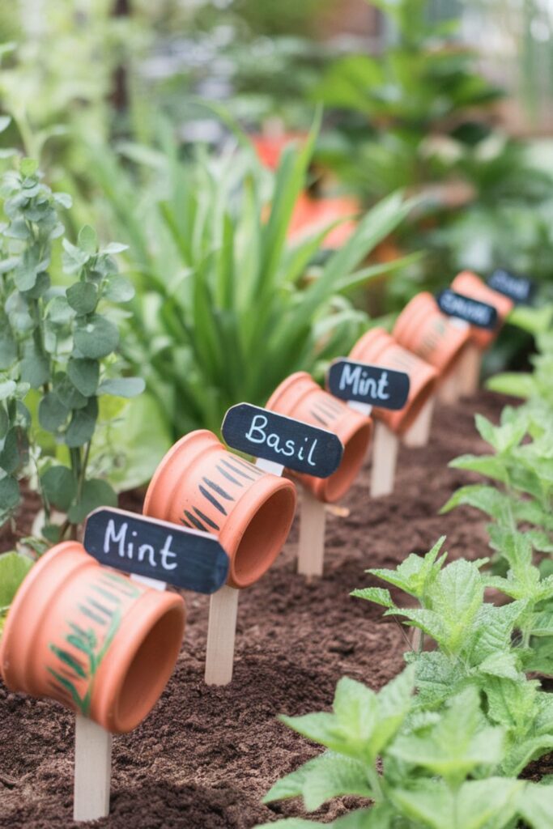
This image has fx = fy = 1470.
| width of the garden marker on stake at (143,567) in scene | 54 mm |
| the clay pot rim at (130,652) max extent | 58 mm |
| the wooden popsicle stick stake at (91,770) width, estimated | 14 mm |
